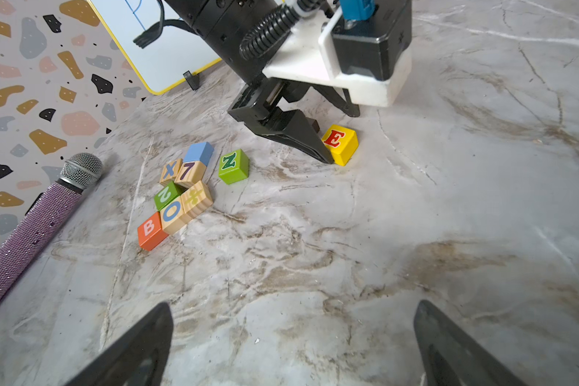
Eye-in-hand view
Need to move the gripper toward the block at (339, 139) — which way sideways should it go?
a: left
b: right
b: right
What camera-frame translation would place the cube at (150, 234) exactly where the block at (339, 139) is (left/right, up/down, forward/back)?
a: right 20.3cm / up 9.3cm / back 3.8cm
b: left 20.3cm / up 9.3cm / back 3.8cm
c: left 20.3cm / down 9.3cm / back 3.8cm
d: right 20.3cm / down 9.3cm / back 3.8cm
a: right 20.3cm / up 9.3cm / back 3.8cm
